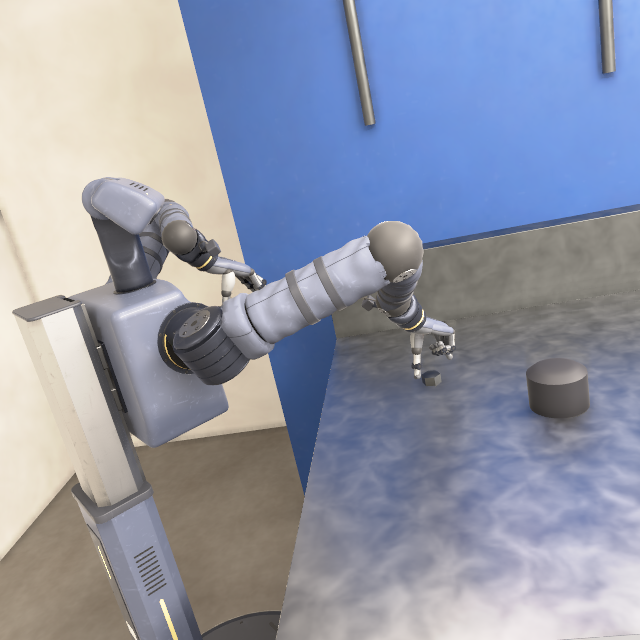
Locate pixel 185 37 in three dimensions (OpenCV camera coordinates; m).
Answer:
(-0.592, -1.244, 2.605)

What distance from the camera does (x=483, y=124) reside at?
5.910ft

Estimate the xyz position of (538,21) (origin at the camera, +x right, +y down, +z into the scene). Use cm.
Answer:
(62.6, -85.6, 169.5)

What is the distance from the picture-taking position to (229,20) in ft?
5.83

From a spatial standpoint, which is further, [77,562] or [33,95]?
[33,95]

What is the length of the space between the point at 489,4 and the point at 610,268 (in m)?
0.83

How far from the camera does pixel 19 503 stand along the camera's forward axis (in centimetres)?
275.4

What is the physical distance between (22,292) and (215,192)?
114.2 centimetres

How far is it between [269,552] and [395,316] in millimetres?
1420

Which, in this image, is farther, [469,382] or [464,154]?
[464,154]

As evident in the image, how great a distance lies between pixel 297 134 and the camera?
1866 millimetres

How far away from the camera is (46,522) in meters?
2.80

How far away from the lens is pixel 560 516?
0.86 m

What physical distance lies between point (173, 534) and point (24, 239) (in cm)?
165.9

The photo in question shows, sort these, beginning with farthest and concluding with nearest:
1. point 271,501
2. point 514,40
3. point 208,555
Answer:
point 271,501 → point 208,555 → point 514,40

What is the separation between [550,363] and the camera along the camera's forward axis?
1.14 meters

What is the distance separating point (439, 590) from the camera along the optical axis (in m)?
0.78

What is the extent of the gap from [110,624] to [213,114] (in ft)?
5.84

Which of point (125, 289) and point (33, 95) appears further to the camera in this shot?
point (33, 95)

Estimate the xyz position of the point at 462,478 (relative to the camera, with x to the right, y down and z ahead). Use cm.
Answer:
(24.0, 26.7, 99.6)

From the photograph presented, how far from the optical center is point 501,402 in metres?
1.21

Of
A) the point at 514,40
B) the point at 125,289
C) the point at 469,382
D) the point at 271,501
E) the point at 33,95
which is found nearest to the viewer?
the point at 125,289

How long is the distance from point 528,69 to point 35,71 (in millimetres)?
2193
